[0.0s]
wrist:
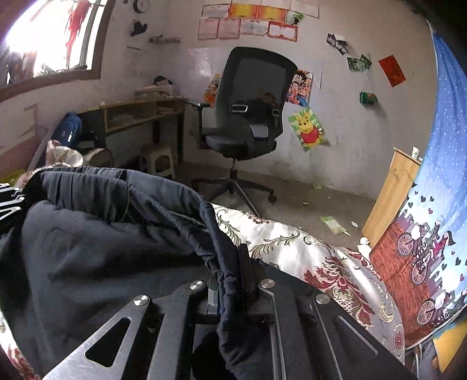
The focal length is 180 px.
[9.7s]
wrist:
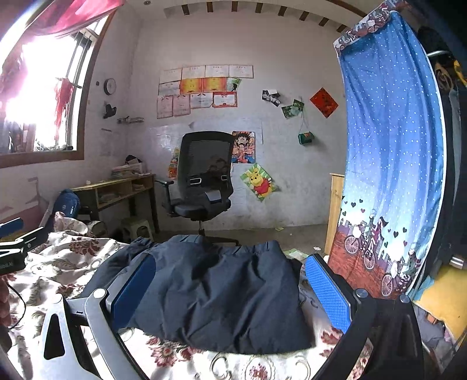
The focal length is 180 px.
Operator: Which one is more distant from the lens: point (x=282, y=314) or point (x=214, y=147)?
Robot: point (x=214, y=147)
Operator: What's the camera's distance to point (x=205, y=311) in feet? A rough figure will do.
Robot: 1 foot
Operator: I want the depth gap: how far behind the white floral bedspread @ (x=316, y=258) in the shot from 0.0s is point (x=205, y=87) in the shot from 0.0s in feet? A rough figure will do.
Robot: 4 feet
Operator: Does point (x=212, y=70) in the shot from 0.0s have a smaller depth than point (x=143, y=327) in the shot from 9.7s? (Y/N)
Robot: N
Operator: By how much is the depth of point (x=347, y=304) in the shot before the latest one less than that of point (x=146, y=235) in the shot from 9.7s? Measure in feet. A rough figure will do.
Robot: 5 feet
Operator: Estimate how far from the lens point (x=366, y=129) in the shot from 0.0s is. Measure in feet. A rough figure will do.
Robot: 4 feet
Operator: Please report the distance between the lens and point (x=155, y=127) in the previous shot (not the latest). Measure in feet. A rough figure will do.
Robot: 5 feet
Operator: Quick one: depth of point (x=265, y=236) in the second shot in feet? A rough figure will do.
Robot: 6 feet
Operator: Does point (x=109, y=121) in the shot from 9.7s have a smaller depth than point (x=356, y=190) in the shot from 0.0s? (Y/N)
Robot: Y
